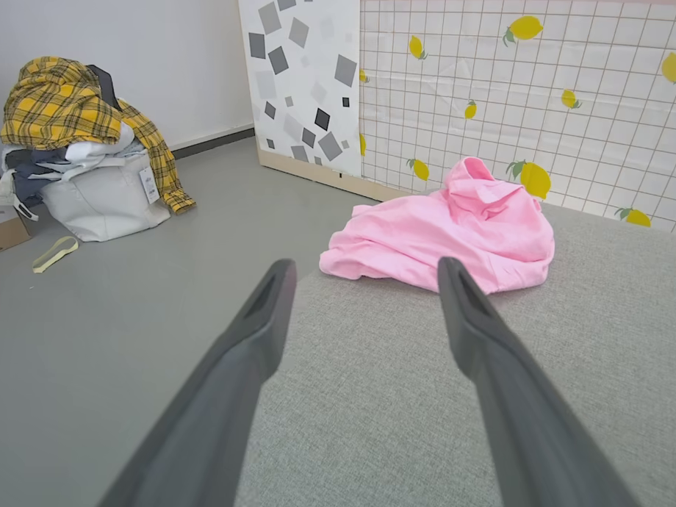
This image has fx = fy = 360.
[INFO] the surface at [6, 382] camera depth: 731mm
[INFO] the surface at [522, 90] camera depth: 844mm
[INFO] the white bag @ [103, 205] camera depth: 1077mm
[INFO] the yellow checked shirt @ [60, 103] camera depth: 923mm
[INFO] the surface at [101, 180] camera depth: 1026mm
[INFO] the surface at [67, 440] camera depth: 631mm
